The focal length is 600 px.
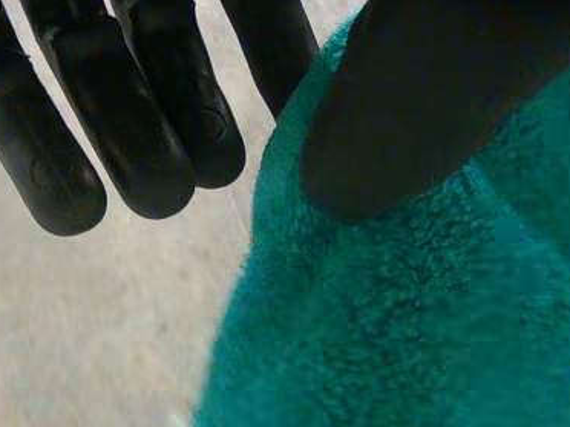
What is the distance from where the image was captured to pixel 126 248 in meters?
0.647

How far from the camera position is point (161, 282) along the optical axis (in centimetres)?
63.8

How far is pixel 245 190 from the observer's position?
0.701 meters

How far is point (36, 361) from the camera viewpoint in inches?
22.87

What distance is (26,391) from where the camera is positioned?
0.568 m

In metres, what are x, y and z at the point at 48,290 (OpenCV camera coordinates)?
(-0.250, 0.081, 0.613)

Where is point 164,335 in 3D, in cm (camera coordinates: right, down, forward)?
(-12.5, 12.7, 61.5)

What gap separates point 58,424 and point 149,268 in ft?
0.596

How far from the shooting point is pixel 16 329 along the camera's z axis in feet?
1.936

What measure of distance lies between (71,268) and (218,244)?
0.531 ft

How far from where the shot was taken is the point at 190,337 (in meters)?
0.619

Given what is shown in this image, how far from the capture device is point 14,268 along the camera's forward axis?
0.616 m

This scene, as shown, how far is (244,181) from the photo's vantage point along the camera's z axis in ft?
2.317

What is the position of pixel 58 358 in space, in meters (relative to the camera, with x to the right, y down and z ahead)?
(-0.228, 0.147, 0.586)
